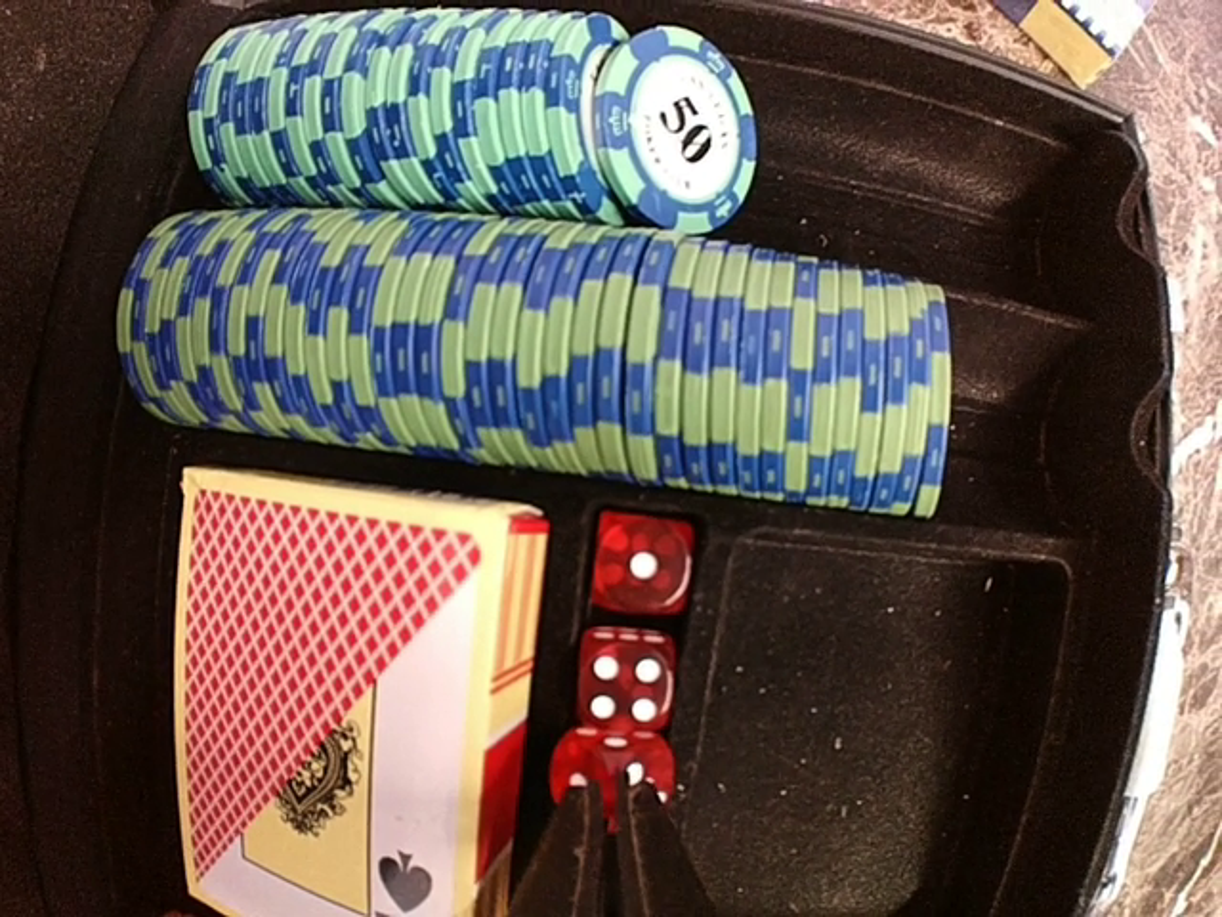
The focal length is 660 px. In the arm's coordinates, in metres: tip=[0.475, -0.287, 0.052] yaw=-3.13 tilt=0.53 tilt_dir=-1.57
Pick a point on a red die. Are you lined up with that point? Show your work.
Red die: pixel (587, 755)
Where the gripper would land: (610, 808)
Error right in the picture: about -0.003 m
Error up in the picture: about 0.006 m
Picture right, in the arm's axes = (cos(yaw), sin(yaw)) = (cos(-3.13), sin(-3.13)) = (-1.000, -0.012)
Picture up, in the arm's axes = (-sin(yaw), cos(yaw)) = (0.012, -1.000)
Move = error right * picture right + error up * picture up = -0.003 * (-1.000, -0.012) + 0.006 * (0.012, -1.000) = (0.003, -0.006) m
New position = tip + move = (0.475, -0.287) + (0.003, -0.006) = (0.478, -0.293) m
Distance to move = sqrt(0.003^2 + (-0.006)^2) = 0.007 m
Lined up (within 0.02 m)? 0.007 < 0.02, so yes
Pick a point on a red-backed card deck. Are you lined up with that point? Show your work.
Red-backed card deck: pixel (354, 631)
Where the gripper would land: (610, 808)
Error right in the picture: about -0.038 m
Error up in the picture: about 0.029 m
Picture right, in the arm's axes = (cos(yaw), sin(yaw)) = (cos(-3.13), sin(-3.13)) = (-1.000, -0.012)
Picture up, in the arm's axes = (-sin(yaw), cos(yaw)) = (0.012, -1.000)
Move = error right * picture right + error up * picture up = -0.038 * (-1.000, -0.012) + 0.029 * (0.012, -1.000) = (0.038, -0.029) m
New position = tip + move = (0.475, -0.287) + (0.038, -0.029) = (0.513, -0.316) m
Distance to move = sqrt(0.038^2 + (-0.029)^2) = 0.048 m
Lined up (within 0.02 m)? 0.048 >= 0.02, so no
